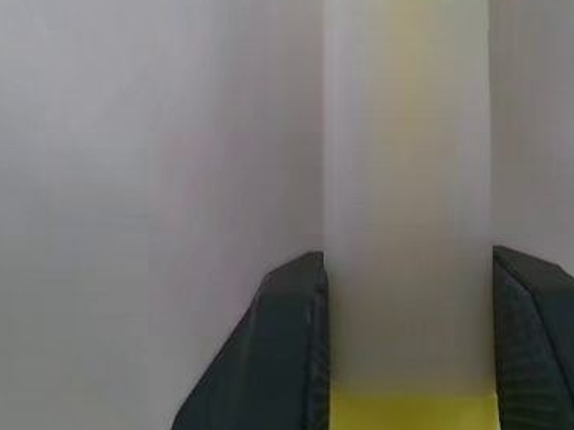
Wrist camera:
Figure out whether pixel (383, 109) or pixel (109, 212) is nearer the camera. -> pixel (383, 109)
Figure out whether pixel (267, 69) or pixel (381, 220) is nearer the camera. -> pixel (381, 220)
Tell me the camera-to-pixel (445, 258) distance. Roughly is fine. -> 8 cm
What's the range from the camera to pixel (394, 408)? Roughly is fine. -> 8 cm
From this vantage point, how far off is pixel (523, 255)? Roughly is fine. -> 8 cm
